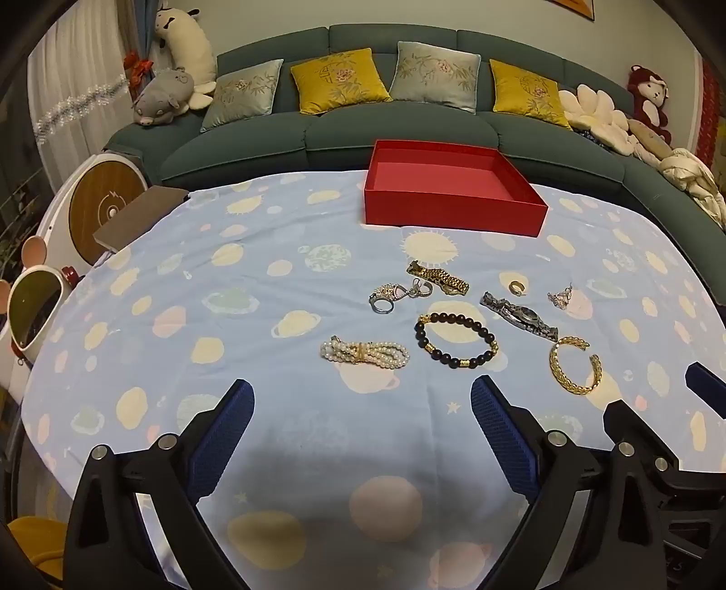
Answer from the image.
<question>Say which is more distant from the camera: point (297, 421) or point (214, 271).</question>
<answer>point (214, 271)</answer>
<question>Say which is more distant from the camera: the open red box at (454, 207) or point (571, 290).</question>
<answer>open red box at (454, 207)</answer>
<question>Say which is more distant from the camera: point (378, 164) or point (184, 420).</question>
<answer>point (378, 164)</answer>
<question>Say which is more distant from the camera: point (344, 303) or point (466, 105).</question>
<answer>point (466, 105)</answer>
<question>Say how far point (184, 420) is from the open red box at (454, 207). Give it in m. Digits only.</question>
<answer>0.358</answer>
